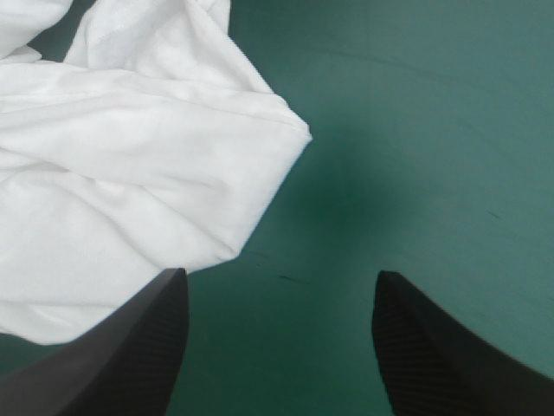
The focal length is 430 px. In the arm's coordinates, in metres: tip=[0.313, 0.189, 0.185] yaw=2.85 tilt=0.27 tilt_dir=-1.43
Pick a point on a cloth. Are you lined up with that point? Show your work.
Cloth: at (149, 146)
Spot straight below the gripper: (300, 227)
Gap right in the image: about -0.076 m
Gap up in the image: about 0.041 m
Image right, in the arm's axes = (cos(yaw), sin(yaw)) = (cos(2.85), sin(2.85)) = (-0.958, 0.287)
Image up, in the arm's axes = (-sin(yaw), cos(yaw)) = (-0.287, -0.958)
Move = gap right * image right + gap up * image up = -0.076 * (-0.958, 0.287) + 0.041 * (-0.287, -0.958) = (0.061, -0.061) m
New position = tip + move = (0.313, 0.189) + (0.061, -0.061) = (0.374, 0.128) m
Distance to move = sqrt(0.061^2 + (-0.061)^2) = 0.086 m
Lined up (within 0.02 m)? 0.086 >= 0.02, so no
